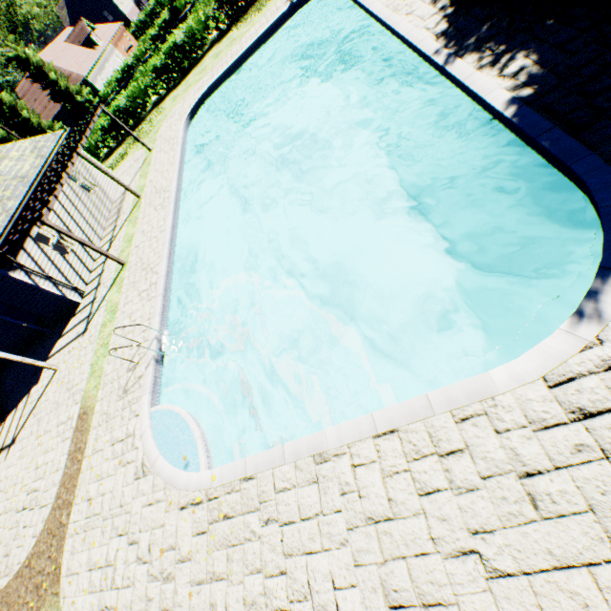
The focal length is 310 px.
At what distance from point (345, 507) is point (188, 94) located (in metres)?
23.4

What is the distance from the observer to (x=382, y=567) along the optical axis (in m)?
3.73

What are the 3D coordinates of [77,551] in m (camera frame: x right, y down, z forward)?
(-5.17, 5.58, 6.93)

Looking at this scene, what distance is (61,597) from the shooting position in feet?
21.7

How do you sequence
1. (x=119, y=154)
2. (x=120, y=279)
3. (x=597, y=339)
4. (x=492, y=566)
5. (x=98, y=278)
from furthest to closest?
(x=119, y=154) → (x=98, y=278) → (x=120, y=279) → (x=597, y=339) → (x=492, y=566)

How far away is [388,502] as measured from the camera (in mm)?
3986

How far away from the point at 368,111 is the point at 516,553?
1392 centimetres

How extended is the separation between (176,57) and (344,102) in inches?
641

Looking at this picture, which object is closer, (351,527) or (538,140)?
(351,527)

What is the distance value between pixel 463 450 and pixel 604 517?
4.18 feet

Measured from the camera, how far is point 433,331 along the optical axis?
6.62m

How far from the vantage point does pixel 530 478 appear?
334cm

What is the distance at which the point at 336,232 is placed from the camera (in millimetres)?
9969

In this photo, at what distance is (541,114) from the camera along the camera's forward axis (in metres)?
5.12

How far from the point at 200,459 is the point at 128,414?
10.6ft

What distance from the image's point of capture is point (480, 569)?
10.7 ft

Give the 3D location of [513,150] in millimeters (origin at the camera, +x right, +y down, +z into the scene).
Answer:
(4057, -3031, 5969)

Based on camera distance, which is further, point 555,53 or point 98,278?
point 98,278

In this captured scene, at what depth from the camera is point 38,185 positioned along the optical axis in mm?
14312

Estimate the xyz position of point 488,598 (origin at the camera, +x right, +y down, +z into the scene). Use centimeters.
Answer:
(188, 301, 314)

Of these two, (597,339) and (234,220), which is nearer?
(597,339)

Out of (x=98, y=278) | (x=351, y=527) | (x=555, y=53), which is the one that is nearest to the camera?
(x=351, y=527)

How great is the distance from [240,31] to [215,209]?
41.0ft
